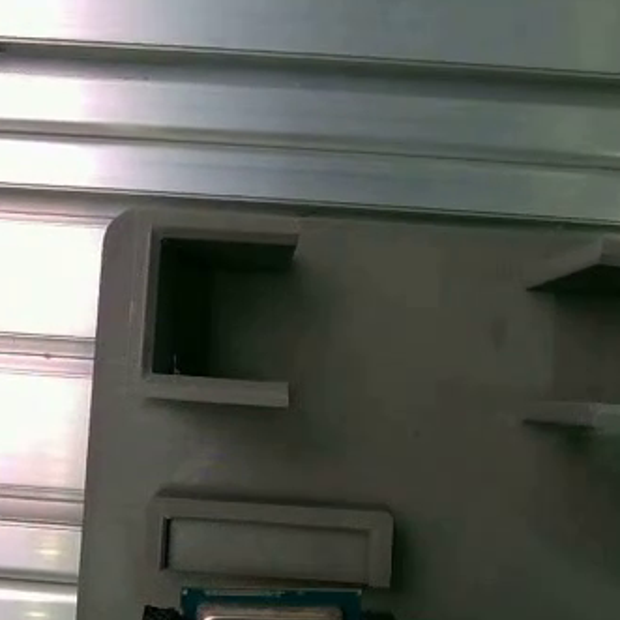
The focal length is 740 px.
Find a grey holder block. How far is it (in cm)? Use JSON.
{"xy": [246, 538], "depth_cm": 17.6}
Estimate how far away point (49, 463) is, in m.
0.195
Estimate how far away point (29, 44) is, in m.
0.200
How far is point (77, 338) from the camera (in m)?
0.196
